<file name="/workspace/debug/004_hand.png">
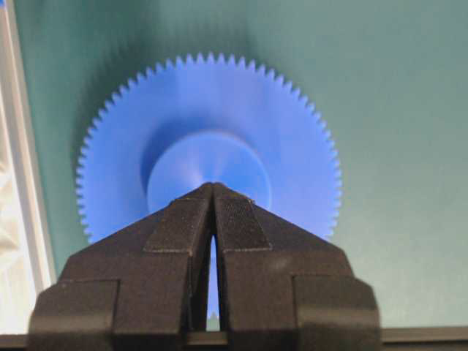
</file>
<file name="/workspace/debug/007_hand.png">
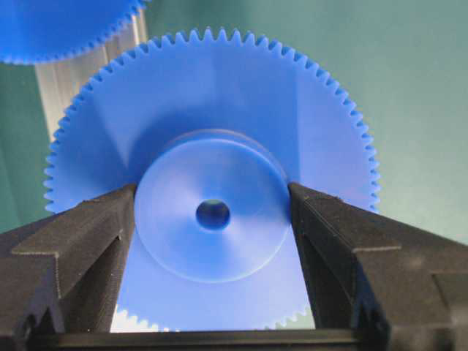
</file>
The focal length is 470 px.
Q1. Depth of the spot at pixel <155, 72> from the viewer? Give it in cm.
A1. Depth: 16.0 cm.

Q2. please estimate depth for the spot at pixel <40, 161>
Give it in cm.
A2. It's 30.1 cm away.

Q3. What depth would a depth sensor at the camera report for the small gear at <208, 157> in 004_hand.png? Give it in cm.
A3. Around 20.7 cm.

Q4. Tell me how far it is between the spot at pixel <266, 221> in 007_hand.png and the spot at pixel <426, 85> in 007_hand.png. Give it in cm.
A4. About 17.9 cm, straight-line.

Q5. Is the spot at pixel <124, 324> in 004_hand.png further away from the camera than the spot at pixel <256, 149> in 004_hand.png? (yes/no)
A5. no

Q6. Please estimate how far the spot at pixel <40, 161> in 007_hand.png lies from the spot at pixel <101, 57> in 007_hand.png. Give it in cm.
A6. Close to 8.8 cm.

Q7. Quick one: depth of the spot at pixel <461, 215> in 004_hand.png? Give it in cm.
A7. I'd say 23.8 cm.

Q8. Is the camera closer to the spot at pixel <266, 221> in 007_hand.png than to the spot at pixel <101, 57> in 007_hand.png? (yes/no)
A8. yes

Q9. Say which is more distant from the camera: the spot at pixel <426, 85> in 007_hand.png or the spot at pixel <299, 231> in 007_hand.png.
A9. the spot at pixel <426, 85> in 007_hand.png

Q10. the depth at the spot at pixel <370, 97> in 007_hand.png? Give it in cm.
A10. 28.7 cm or so.

